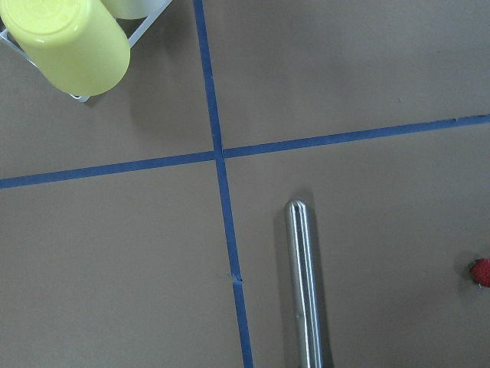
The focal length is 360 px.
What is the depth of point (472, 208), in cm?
39.3
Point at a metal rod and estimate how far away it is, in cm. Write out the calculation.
Pixel: (296, 211)
Edge pixels: (293, 285), (315, 283)
Size in pixels = sqrt((315 - 293)^2 + (285 - 283)^2) = 22 px
Real size: about 2.2 cm
Distance from the camera = focal length * real size / size in pixels = 360 * 2.2 / 22 = 36.0 cm
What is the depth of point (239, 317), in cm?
38.0
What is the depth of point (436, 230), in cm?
39.1
